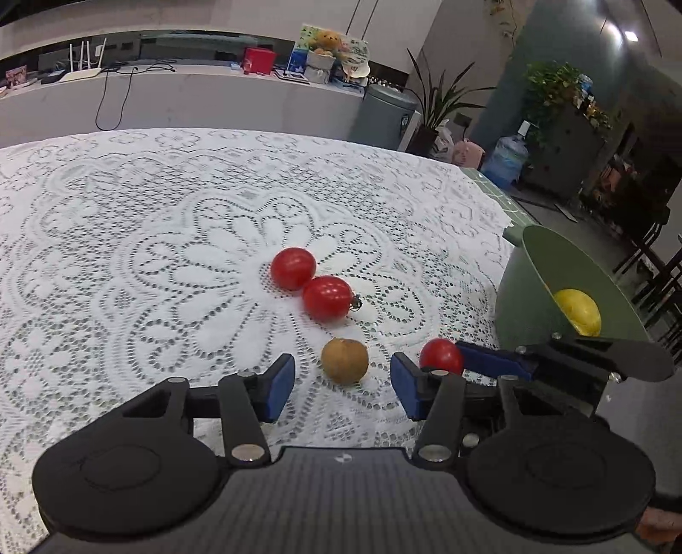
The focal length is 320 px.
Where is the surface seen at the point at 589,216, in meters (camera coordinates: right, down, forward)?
(3.429, -0.951, 3.352)

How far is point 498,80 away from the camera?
1.811 meters

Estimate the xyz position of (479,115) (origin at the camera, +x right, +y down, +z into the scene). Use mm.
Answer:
(1056, -1303, 2032)

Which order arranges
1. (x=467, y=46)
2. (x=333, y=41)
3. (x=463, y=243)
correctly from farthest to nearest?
(x=467, y=46) → (x=333, y=41) → (x=463, y=243)

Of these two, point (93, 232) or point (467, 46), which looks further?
point (467, 46)

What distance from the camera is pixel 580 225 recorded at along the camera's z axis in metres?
2.678

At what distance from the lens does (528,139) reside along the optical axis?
6.669 ft

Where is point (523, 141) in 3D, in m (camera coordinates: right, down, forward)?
(1.402, -1.113, 1.995)

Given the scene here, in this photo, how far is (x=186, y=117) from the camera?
1.154 metres

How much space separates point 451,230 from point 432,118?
172.3cm

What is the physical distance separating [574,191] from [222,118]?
352.7cm

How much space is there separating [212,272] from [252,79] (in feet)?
4.397

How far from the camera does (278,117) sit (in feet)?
4.411

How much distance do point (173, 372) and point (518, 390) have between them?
164mm

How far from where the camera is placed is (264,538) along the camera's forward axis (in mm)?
38

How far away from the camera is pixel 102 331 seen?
14.9 centimetres

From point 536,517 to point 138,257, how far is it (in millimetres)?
250

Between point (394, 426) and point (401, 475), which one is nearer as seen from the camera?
point (401, 475)

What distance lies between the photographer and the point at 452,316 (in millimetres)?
259

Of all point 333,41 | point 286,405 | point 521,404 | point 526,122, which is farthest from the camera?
point 526,122

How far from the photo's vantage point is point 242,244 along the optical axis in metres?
0.238

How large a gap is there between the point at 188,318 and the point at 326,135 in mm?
1550
